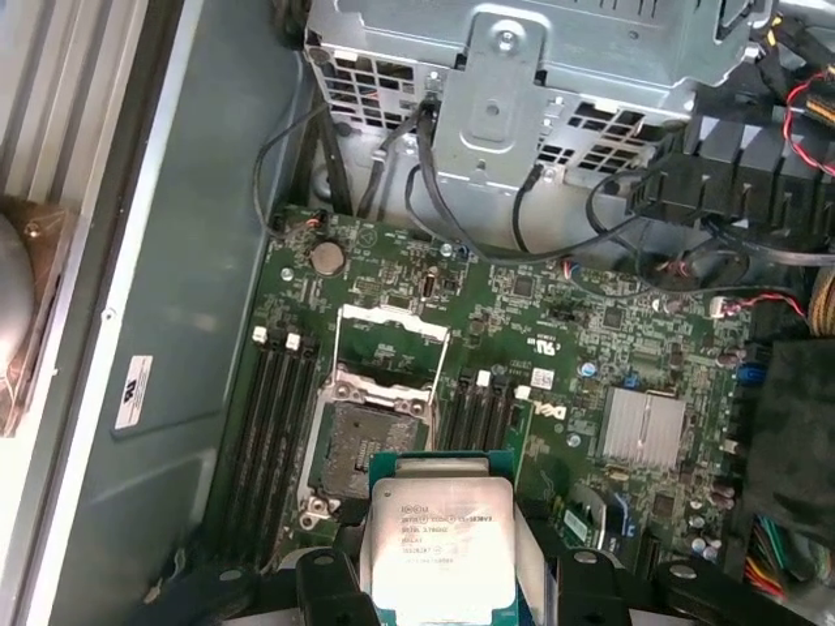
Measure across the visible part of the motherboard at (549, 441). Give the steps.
Real size ≈ 30.6 cm
Opposite edges: (236, 378), (723, 477)
Size in the image = √((723 − 236)² + (477 − 378)²) = 497 px
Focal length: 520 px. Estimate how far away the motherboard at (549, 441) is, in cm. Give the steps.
Depth = focal length × real size ÷ size in the image = 520 × 30.6 ÷ 497 = 32.0 cm
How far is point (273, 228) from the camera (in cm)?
32.3
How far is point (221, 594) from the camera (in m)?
0.10
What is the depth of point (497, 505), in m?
0.15
